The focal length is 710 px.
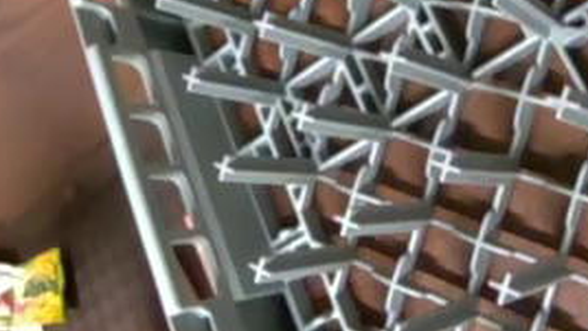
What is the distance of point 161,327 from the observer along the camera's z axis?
0.50 metres

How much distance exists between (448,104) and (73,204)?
318 mm

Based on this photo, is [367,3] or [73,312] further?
[73,312]

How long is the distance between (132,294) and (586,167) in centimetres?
32.8

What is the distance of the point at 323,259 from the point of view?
39.8 centimetres

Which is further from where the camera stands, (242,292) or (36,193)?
(36,193)

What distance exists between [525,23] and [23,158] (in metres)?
0.44

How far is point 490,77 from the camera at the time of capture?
361mm

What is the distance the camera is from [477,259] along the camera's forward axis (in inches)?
14.15

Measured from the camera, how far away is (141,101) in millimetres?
440

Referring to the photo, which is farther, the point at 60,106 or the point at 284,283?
the point at 60,106

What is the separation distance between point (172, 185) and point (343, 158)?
0.319 feet

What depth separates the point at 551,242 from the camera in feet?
1.14

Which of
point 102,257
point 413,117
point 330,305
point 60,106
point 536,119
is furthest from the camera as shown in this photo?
point 60,106

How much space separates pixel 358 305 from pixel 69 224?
0.860 feet

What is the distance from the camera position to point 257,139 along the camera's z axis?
44.2 centimetres

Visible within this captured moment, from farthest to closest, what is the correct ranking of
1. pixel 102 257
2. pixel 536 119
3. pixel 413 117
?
1. pixel 102 257
2. pixel 413 117
3. pixel 536 119

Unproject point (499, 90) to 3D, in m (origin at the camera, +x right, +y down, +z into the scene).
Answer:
(0.105, -0.038, 0.355)

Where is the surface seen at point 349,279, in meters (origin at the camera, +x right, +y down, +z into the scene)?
(0.033, 0.064, 0.412)

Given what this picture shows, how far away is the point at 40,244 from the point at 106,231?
79 millimetres

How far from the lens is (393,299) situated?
0.38 meters

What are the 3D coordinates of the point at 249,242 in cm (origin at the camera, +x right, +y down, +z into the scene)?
(-2.6, 4.4, 42.5)

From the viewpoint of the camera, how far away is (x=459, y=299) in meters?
0.37
